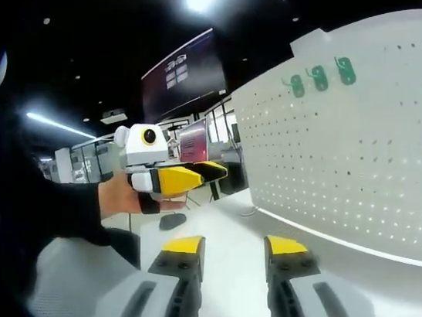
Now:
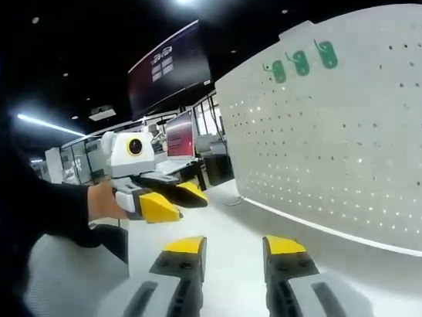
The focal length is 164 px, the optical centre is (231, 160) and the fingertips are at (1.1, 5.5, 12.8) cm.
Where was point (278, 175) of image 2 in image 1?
[294, 187]
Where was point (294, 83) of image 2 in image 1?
[311, 97]
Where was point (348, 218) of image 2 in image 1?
[360, 230]
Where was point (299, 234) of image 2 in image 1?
[311, 244]
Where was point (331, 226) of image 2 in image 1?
[343, 238]
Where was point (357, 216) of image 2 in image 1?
[368, 228]
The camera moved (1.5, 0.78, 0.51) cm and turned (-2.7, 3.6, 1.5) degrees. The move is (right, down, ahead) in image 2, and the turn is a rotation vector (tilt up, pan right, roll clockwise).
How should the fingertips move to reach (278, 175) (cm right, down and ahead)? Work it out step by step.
Match in image 1: (294, 187)
Lens distortion: small
Without the rotation = (294, 187) rotated by (2.7, -3.6, -1.5) degrees = (283, 177)
Shift in x = 283 - 278 = 5 px, too small to triangulate
Depth ≈ 34.7 cm
Right of the camera ≈ 10.3 cm
Down from the camera ≈ 3.4 cm
Offset = (right, down, depth) - fingertips = (10.3, 3.4, 34.7) - (1.1, 5.5, 12.8) = (9.2, -2.1, 21.9) cm
Would closing now pinch that exact spot? no
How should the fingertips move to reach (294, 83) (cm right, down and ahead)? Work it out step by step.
Match in image 1: (311, 97)
Lens distortion: too large to triangulate
Depth ≈ 24.3 cm
Right of the camera ≈ 10.7 cm
Down from the camera ≈ -13.2 cm
Offset = (right, down, depth) - fingertips = (10.7, -13.2, 24.3) - (1.1, 5.5, 12.8) = (9.6, -18.7, 11.5) cm
Would closing now pinch that exact spot? no
